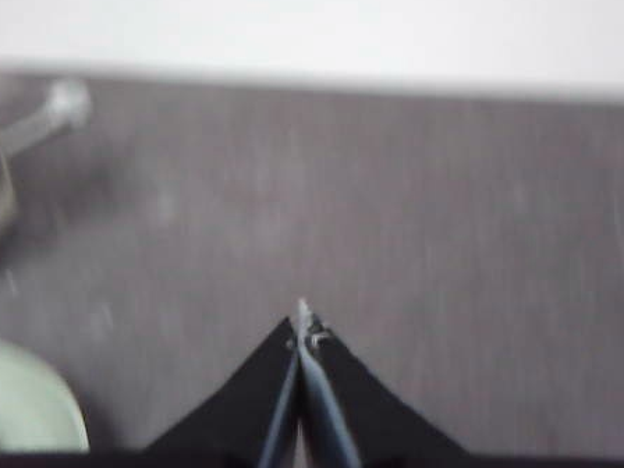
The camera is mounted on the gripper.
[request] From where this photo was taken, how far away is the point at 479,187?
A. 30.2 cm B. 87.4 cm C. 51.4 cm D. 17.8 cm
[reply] C. 51.4 cm
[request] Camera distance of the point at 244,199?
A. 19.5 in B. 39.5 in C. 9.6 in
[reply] A. 19.5 in
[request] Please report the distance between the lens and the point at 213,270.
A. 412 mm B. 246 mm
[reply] A. 412 mm
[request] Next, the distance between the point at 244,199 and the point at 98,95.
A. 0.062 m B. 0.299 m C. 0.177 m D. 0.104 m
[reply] B. 0.299 m
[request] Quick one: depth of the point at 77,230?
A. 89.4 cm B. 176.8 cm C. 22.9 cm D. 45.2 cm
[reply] D. 45.2 cm
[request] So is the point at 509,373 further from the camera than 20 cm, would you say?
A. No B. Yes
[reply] B. Yes
